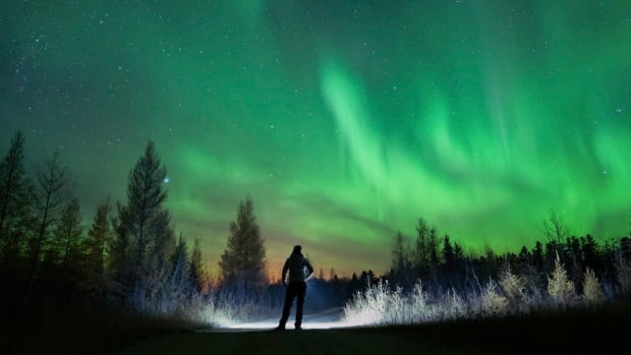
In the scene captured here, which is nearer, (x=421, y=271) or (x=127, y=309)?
(x=127, y=309)

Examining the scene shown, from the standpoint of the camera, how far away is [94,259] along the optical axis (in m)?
40.4

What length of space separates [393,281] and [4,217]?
57843 millimetres

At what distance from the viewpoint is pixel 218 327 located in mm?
15617

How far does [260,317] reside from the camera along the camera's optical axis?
28359mm

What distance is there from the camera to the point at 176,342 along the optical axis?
22.8ft

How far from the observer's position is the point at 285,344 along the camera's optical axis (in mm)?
6219

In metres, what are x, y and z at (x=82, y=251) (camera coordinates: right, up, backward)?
(-23.63, -7.55, -41.75)

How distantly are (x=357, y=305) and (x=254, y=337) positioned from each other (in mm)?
11272

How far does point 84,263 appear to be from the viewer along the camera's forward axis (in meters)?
40.2

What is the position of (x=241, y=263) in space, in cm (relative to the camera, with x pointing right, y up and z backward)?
(-769, -901, -4281)

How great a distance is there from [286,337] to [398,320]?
6226 mm

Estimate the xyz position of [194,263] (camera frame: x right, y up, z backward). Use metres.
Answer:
(-16.25, -11.65, -55.34)

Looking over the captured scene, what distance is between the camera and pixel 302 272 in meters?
10.5

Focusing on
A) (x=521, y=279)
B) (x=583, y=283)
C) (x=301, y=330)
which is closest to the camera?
(x=301, y=330)

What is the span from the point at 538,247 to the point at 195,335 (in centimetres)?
7653

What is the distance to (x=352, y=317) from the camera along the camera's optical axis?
18469mm

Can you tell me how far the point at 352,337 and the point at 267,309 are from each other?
27.0 metres

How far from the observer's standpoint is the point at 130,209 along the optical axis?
28375mm

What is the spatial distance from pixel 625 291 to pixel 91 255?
43422 millimetres

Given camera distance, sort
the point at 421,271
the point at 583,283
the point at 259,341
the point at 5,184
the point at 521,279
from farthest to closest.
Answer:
the point at 421,271 → the point at 5,184 → the point at 521,279 → the point at 583,283 → the point at 259,341

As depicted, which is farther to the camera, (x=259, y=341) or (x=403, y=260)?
(x=403, y=260)
